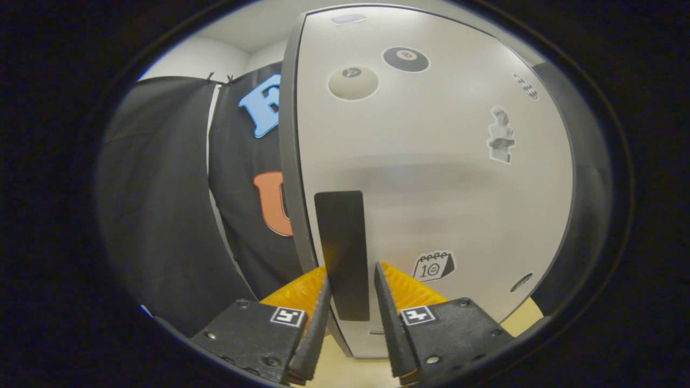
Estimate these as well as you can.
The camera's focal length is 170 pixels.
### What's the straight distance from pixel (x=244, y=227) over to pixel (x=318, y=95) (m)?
~0.711 metres

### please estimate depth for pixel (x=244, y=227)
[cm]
~64.0 centimetres

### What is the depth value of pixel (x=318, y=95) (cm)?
~13.7 centimetres

